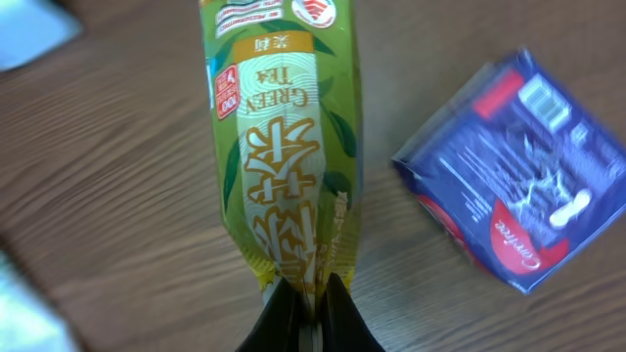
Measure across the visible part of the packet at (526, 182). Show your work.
Actual span ≈ 14.1 cm
Edge pixels: (450, 102), (586, 244)
Span in the image = √((586 − 450)² + (244 − 102)²) = 197 px
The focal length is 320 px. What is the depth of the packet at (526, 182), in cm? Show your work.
Distance = focal length × actual span ÷ span in the image = 320 × 14.1 ÷ 197 = 22.9 cm
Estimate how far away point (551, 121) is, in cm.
21.3
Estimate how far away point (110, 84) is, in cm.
29.8
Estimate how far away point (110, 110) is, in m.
0.299
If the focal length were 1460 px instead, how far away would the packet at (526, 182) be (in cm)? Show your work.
Distance = focal length × actual span ÷ span in the image = 1460 × 14.1 ÷ 197 = 104.5 cm
